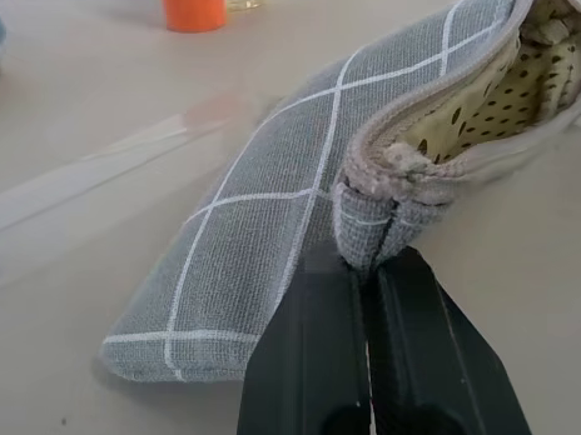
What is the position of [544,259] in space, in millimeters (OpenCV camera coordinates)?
(89, 15, 170)

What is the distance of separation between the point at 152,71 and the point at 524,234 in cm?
25.2

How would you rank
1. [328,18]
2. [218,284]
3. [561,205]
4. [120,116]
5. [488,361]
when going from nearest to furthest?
[488,361]
[218,284]
[561,205]
[120,116]
[328,18]

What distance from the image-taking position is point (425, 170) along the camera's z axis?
0.224 feet

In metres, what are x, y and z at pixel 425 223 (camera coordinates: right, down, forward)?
(0.019, 0.001, 0.071)

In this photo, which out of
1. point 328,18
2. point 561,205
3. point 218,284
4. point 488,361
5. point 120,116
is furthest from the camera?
point 328,18

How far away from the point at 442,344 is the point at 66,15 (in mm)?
481

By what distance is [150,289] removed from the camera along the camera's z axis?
142 millimetres

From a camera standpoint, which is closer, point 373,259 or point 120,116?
point 373,259

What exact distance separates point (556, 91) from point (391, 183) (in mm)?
115

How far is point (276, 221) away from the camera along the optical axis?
0.430 feet

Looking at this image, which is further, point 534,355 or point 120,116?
point 120,116

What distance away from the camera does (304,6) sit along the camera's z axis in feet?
1.435

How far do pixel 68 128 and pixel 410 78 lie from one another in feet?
0.637

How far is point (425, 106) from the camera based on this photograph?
0.088m

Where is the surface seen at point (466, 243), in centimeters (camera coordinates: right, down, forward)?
(6.4, 0.9, 17.8)

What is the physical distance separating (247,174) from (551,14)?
0.363 feet

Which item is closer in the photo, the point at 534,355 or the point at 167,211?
the point at 534,355

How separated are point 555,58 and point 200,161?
151 millimetres

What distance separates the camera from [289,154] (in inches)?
5.70

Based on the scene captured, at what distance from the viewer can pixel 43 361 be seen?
0.475ft

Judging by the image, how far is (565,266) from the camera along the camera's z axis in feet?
0.548

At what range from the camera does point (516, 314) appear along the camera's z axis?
152mm
